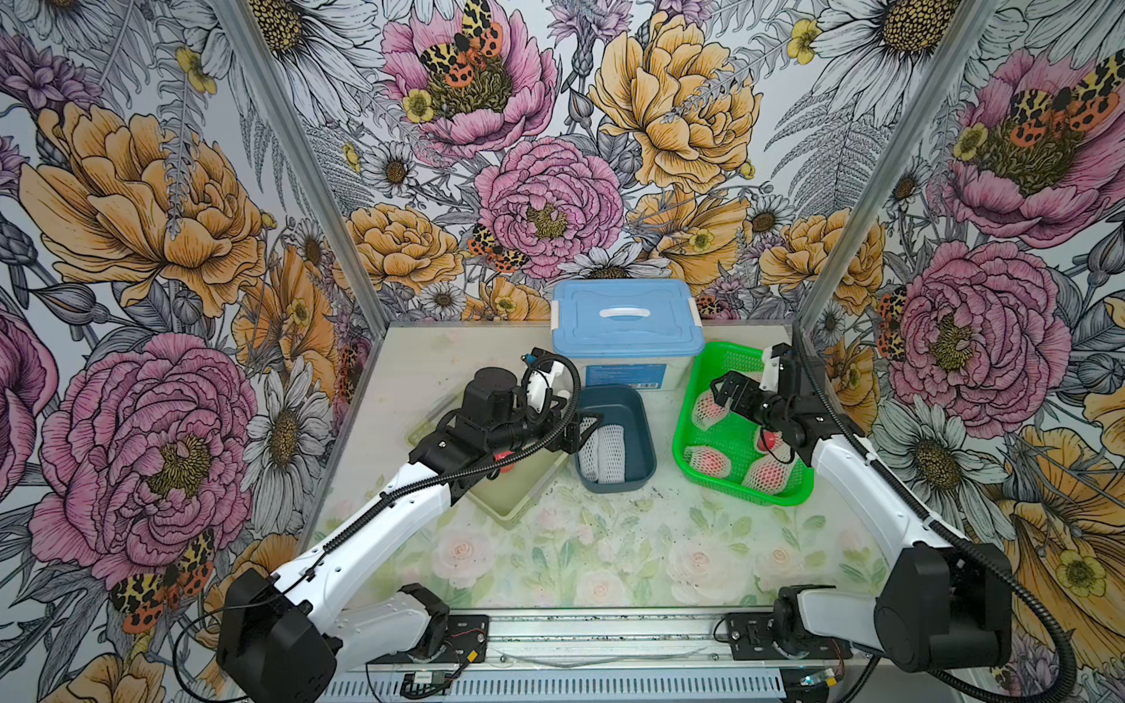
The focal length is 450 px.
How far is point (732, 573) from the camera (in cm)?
82.6
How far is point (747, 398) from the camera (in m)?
0.776
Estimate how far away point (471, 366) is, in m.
1.153
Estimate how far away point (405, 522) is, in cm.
48.7
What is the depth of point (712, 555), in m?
0.850
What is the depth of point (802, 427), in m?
0.621
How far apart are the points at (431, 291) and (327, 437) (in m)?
0.445
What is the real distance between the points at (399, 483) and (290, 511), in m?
0.545
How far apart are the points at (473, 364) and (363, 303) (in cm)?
34.7
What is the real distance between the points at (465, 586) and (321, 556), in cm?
43.5
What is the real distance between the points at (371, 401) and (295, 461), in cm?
22.1
